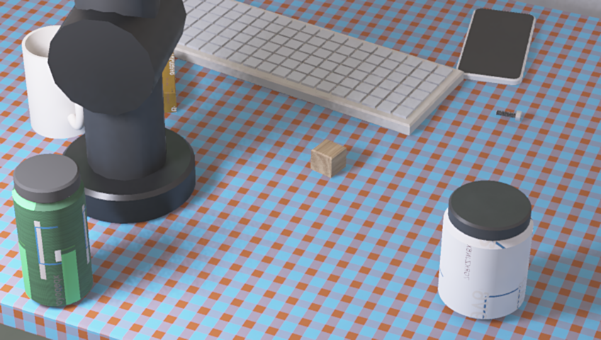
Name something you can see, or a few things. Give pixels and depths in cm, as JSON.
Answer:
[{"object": "keyboard", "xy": [315, 64], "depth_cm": 168.3}, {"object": "block", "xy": [328, 158], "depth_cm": 152.2}]

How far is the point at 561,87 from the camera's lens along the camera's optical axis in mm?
1679

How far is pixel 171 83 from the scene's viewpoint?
5.353ft

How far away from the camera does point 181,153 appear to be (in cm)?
150.9

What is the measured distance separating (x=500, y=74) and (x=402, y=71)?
111 millimetres

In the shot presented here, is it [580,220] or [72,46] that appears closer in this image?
[72,46]

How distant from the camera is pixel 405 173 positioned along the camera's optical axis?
154.3 centimetres

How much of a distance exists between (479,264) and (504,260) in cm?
2.2

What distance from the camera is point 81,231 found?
4.383 ft

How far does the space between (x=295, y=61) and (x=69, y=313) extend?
0.456 metres

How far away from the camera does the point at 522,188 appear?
152.5cm

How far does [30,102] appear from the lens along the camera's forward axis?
158.4 centimetres

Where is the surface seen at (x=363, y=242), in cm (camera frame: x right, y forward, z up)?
(6.0, 145.1, -7.0)

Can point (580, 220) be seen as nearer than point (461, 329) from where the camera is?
No

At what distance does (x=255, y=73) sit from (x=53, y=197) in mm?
430

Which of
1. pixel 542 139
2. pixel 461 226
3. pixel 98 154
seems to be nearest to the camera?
pixel 461 226

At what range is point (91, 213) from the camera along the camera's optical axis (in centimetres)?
147.0

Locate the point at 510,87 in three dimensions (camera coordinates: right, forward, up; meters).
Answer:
(0.234, 1.678, 0.092)
